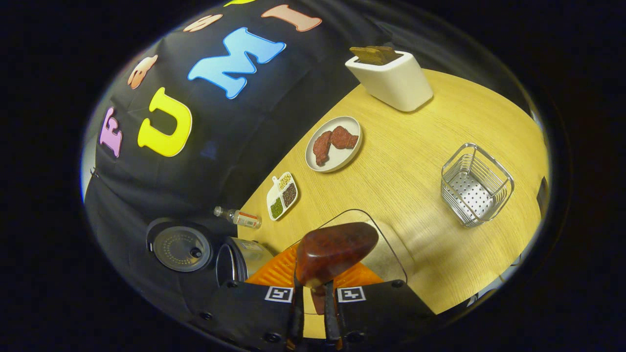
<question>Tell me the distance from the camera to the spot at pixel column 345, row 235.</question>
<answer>0.069 m</answer>
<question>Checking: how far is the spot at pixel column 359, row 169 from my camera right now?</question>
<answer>0.369 m</answer>
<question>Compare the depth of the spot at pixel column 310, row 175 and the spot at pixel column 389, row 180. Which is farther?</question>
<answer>the spot at pixel column 310, row 175</answer>
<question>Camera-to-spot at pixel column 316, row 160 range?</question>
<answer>0.471 m</answer>
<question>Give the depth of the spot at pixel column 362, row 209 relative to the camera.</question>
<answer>0.320 m</answer>
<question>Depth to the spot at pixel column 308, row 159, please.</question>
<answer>0.496 m</answer>
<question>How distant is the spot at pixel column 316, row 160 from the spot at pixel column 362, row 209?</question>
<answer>0.224 m</answer>
